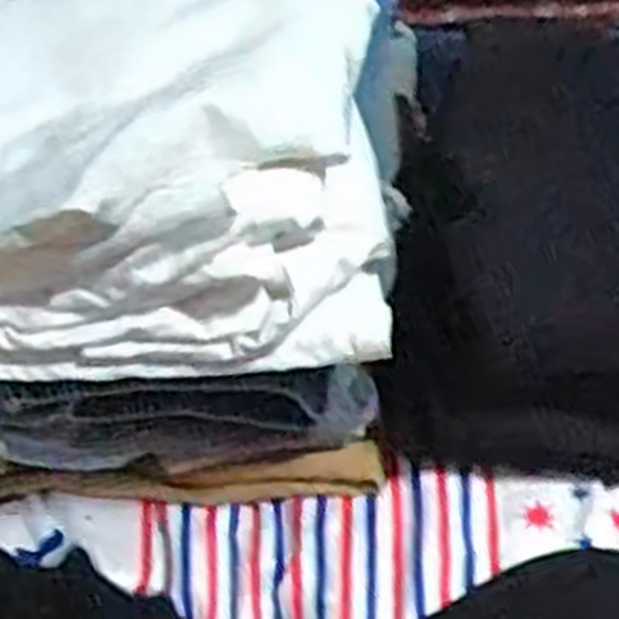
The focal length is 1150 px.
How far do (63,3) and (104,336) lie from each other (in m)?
0.205

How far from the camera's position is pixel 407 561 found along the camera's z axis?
0.646 meters

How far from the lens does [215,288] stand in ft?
1.866

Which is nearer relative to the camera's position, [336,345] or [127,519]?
[336,345]

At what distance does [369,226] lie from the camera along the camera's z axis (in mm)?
602

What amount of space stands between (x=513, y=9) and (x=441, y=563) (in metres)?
0.439

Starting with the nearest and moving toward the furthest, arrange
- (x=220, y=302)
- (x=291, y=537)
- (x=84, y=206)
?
(x=84, y=206) → (x=220, y=302) → (x=291, y=537)

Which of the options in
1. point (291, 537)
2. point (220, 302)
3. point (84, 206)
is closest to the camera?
point (84, 206)

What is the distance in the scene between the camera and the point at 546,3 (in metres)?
0.873

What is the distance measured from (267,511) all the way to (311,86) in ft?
0.811

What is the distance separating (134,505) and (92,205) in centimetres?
23.2

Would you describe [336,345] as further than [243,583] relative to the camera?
No

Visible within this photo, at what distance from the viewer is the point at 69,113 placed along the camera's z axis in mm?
601

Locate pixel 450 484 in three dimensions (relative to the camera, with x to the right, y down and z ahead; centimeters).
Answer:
(8.2, 10.2, 66.2)

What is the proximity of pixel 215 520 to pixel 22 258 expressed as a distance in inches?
8.41

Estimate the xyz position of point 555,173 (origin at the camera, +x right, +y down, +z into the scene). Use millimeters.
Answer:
(149, -82, 696)

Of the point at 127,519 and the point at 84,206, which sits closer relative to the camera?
the point at 84,206

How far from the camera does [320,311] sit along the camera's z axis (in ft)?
1.926

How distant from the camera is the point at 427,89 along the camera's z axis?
0.874 metres

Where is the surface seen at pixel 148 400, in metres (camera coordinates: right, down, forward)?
(-0.085, 0.048, 0.610)

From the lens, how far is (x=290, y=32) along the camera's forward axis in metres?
0.624

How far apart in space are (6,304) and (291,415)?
0.167 metres

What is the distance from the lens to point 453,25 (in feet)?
2.855
